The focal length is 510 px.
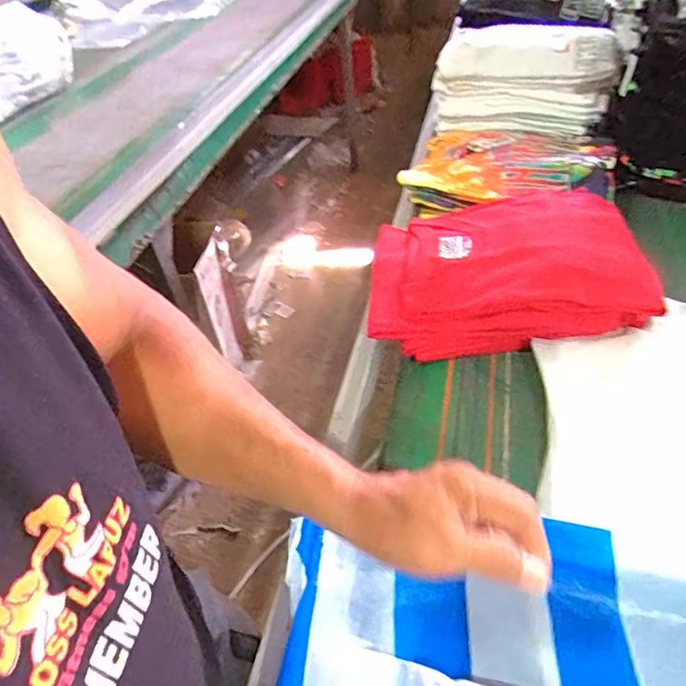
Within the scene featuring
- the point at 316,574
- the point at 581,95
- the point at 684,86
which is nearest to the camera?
the point at 316,574

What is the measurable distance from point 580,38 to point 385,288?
2.102ft

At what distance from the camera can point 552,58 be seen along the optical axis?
87.0 centimetres

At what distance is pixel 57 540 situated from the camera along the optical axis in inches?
7.51

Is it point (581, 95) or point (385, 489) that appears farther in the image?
point (581, 95)

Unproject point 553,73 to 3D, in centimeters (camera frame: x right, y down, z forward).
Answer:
(35.9, -45.9, 87.1)

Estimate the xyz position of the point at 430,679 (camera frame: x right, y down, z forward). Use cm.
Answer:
(6.2, 23.9, 36.3)

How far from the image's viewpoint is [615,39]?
2.748 feet

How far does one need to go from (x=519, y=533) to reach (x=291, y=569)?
183 mm

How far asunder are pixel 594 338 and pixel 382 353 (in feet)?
0.768

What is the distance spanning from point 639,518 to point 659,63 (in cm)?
61.0

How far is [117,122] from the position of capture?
3.774ft

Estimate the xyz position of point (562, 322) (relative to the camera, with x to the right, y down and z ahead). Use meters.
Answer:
(0.241, -0.023, 0.560)

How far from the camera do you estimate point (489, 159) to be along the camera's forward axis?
798 millimetres

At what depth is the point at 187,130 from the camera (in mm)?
1117

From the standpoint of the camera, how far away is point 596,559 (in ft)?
1.298

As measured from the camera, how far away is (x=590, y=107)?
0.883 metres

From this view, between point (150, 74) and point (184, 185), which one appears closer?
point (184, 185)

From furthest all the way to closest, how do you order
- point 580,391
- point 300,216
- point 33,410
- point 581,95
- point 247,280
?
1. point 300,216
2. point 247,280
3. point 581,95
4. point 580,391
5. point 33,410

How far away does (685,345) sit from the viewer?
55.0 cm

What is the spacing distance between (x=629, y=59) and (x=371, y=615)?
0.912 metres

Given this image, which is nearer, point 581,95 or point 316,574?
point 316,574

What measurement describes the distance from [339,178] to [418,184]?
76.78 inches
